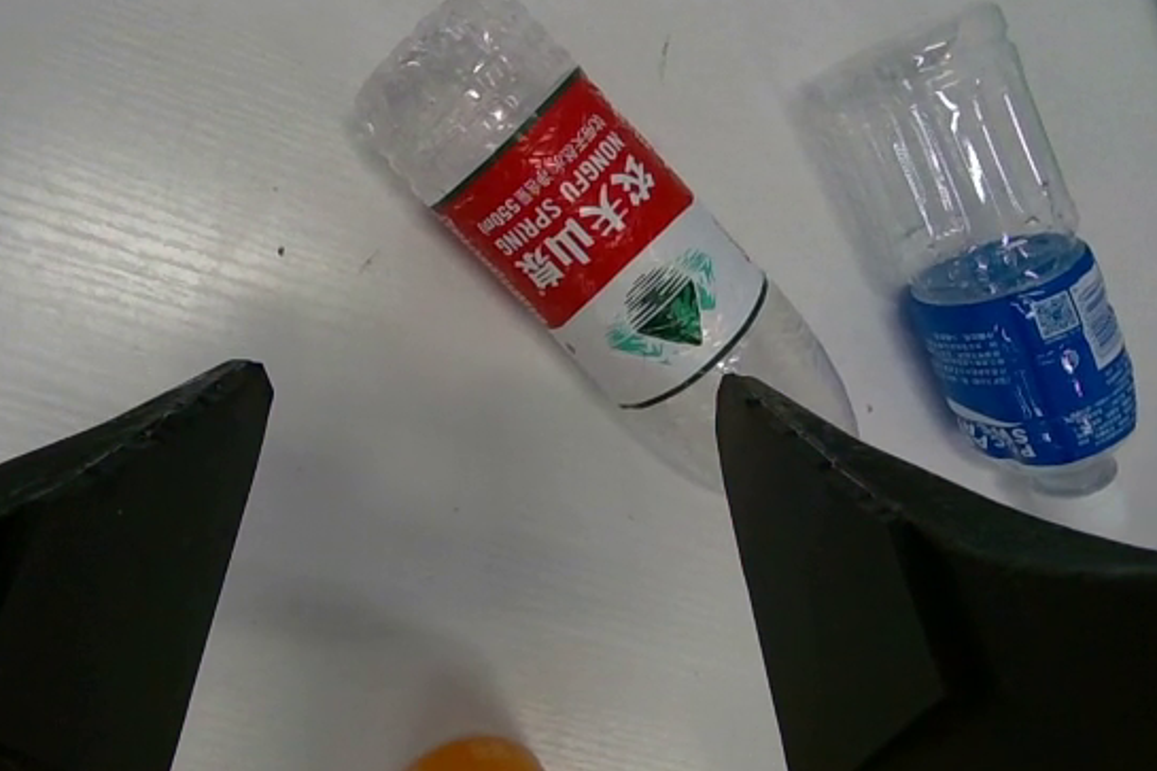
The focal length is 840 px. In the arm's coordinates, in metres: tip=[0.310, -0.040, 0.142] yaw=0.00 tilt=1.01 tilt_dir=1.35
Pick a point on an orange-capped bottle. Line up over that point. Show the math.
Orange-capped bottle: pixel (485, 765)
Where the gripper would land: (371, 379)
Error right in the picture: about 0.035 m
Error up in the picture: about -0.118 m
Picture right, in the arm's axes = (cos(yaw), sin(yaw)) = (cos(0.00), sin(0.00)) = (1.000, 0.000)
Picture up, in the arm's axes = (-sin(yaw), cos(yaw)) = (0.000, 1.000)
Move = error right * picture right + error up * picture up = 0.035 * (1.000, 0.000) + (-0.118) * (0.000, 1.000) = (0.035, -0.118) m
New position = tip + move = (0.310, -0.040) + (0.035, -0.118) = (0.345, -0.158) m
Distance to move = sqrt(0.035^2 + (-0.118)^2) = 0.123 m
Lined up before the move (within 0.02 m)? 0.123 >= 0.02, so no
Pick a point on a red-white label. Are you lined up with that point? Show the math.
Red-white label: pixel (574, 196)
Where the gripper would land: (371, 379)
Error right in the picture: about 0.043 m
Error up in the picture: about 0.051 m
Picture right, in the arm's axes = (cos(yaw), sin(yaw)) = (cos(0.00), sin(0.00)) = (1.000, 0.000)
Picture up, in the arm's axes = (-sin(yaw), cos(yaw)) = (0.000, 1.000)
Move = error right * picture right + error up * picture up = 0.043 * (1.000, 0.000) + 0.051 * (0.000, 1.000) = (0.043, 0.051) m
New position = tip + move = (0.310, -0.040) + (0.043, 0.051) = (0.353, 0.011) m
Distance to move = sqrt(0.043^2 + 0.051^2) = 0.067 m
Lined up (within 0.02 m)? 0.067 >= 0.02, so no
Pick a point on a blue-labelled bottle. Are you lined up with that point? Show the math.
Blue-labelled bottle: pixel (952, 175)
Where the gripper would land: (371, 379)
Error right in the picture: about 0.209 m
Error up in the picture: about 0.078 m
Picture right, in the arm's axes = (cos(yaw), sin(yaw)) = (cos(0.00), sin(0.00)) = (1.000, 0.000)
Picture up, in the arm's axes = (-sin(yaw), cos(yaw)) = (0.000, 1.000)
Move = error right * picture right + error up * picture up = 0.209 * (1.000, 0.000) + 0.078 * (0.000, 1.000) = (0.209, 0.078) m
New position = tip + move = (0.310, -0.040) + (0.209, 0.078) = (0.519, 0.038) m
Distance to move = sqrt(0.209^2 + 0.078^2) = 0.223 m
Lined up (within 0.02 m)? 0.223 >= 0.02, so no
